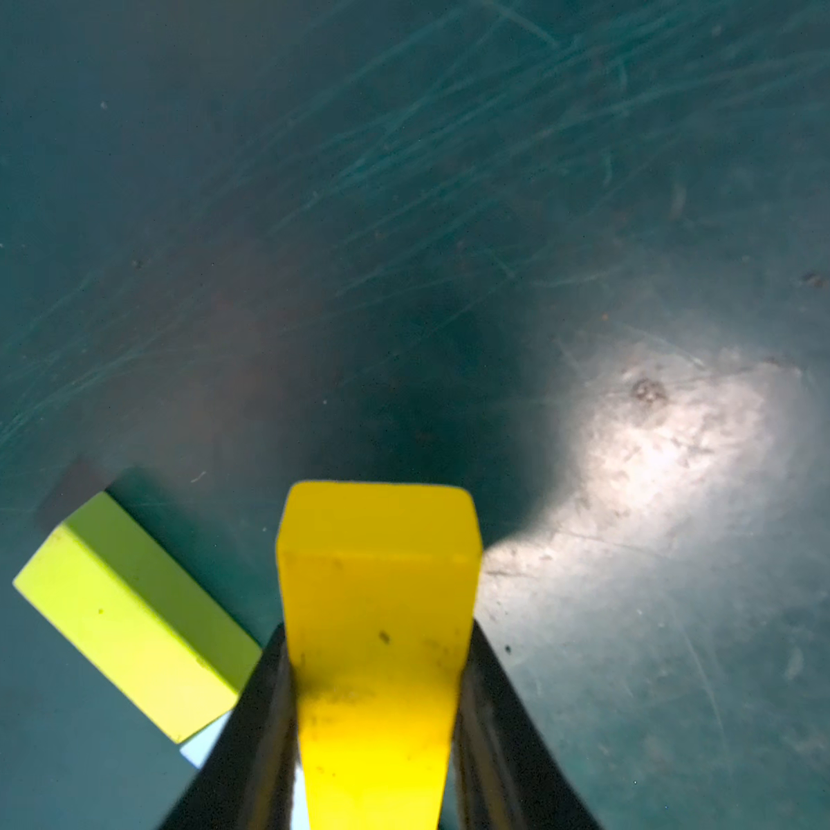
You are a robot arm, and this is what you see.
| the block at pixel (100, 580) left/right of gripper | Left. |
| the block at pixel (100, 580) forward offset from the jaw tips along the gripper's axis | 2 cm. |
